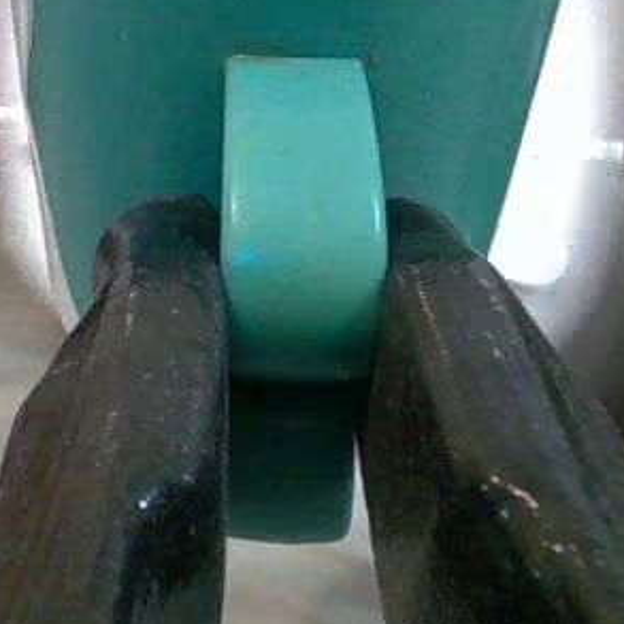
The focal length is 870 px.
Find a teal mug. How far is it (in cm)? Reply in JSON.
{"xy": [294, 3], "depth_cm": 8.9}
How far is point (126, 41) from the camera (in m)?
0.10
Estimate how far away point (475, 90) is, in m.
0.10
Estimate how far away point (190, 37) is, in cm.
9.3
